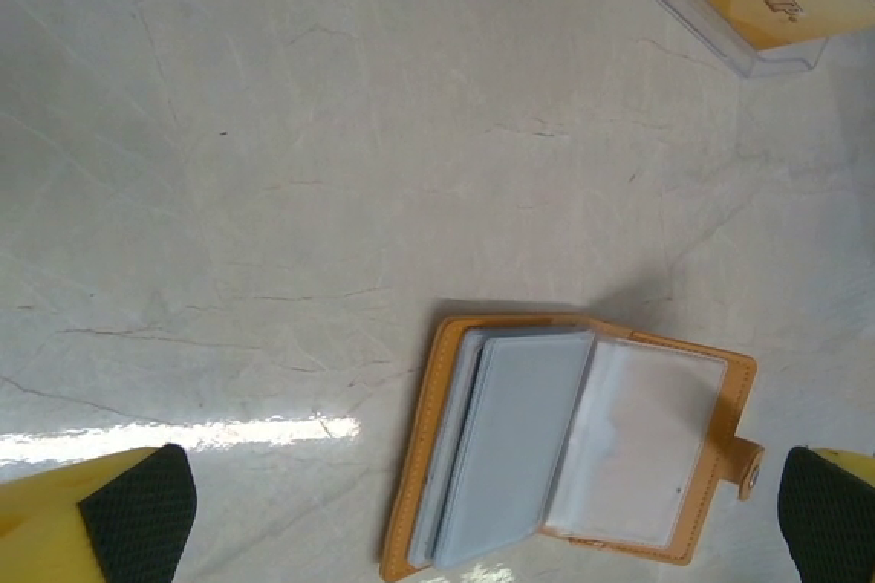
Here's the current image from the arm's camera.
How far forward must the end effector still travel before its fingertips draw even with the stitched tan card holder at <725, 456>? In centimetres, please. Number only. 13.1
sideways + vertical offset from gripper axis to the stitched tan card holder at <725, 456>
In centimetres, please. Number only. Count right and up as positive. [+10.9, -12.6]
